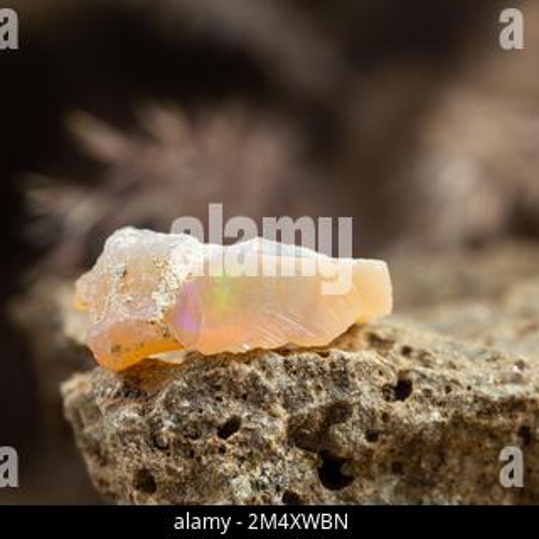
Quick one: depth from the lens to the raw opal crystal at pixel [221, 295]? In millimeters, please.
107
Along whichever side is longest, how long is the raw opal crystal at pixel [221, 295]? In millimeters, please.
21
